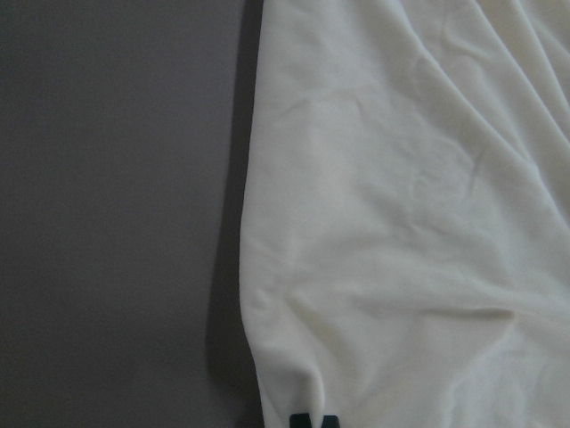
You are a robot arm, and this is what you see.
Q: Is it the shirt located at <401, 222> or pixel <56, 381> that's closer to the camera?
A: pixel <56, 381>
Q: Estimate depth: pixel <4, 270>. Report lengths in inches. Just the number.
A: 5.8
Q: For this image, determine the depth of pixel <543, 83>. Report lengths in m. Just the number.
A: 0.251
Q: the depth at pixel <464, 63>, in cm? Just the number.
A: 23.1
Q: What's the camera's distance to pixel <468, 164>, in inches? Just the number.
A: 8.7
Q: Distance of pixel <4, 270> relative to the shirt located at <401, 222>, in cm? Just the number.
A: 16.8
